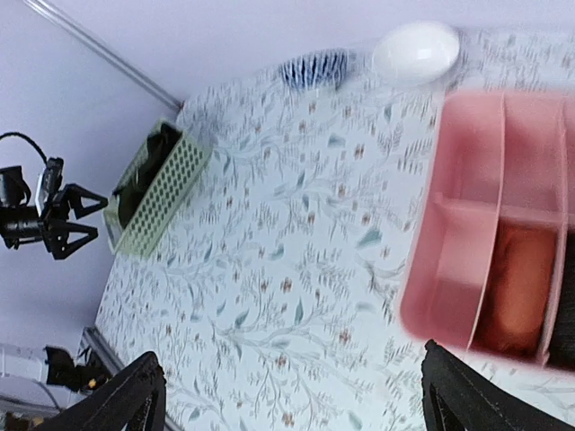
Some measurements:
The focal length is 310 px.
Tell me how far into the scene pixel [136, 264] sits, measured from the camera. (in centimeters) 63.2
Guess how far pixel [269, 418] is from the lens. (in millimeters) 313
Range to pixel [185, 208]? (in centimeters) 59.0
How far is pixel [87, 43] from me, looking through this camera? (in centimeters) 62.5
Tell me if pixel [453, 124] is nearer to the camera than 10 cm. no
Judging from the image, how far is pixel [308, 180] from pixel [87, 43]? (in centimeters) 74.2
